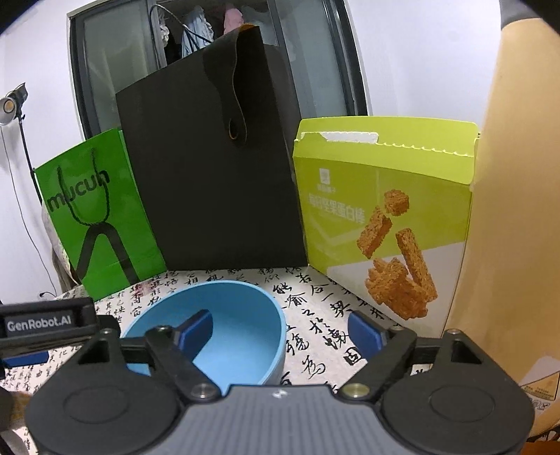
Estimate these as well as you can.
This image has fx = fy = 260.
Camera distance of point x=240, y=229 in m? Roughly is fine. 0.38
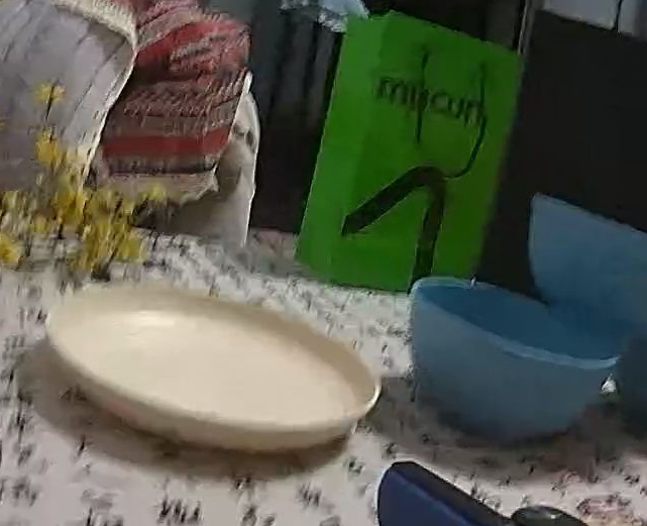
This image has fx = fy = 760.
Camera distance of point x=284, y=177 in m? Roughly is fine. 3.28
